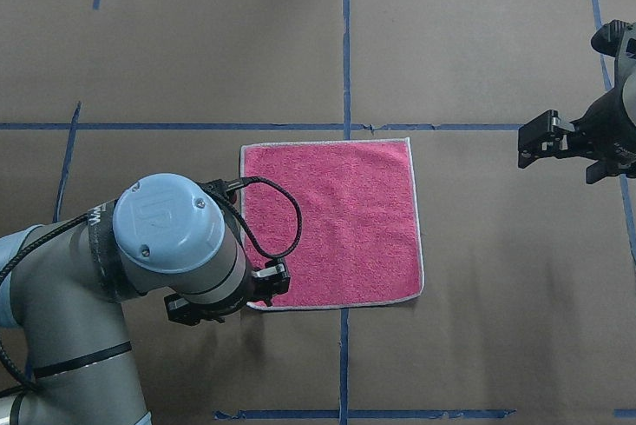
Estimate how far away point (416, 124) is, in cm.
89.9
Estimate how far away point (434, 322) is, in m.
0.798
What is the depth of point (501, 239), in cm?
83.8
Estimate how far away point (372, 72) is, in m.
0.934
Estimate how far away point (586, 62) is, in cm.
94.1
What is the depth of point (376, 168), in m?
0.872
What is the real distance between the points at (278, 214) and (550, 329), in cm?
39.6
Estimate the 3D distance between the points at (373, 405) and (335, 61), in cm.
50.6
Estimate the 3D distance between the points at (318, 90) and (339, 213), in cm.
20.1
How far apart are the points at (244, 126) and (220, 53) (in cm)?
13.4
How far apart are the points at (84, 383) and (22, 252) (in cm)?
11.0
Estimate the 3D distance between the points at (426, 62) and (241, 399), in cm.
55.5
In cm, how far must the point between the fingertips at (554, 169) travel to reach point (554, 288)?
17.9
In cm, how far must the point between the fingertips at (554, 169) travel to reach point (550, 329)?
21.6
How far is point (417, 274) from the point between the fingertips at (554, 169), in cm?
22.4
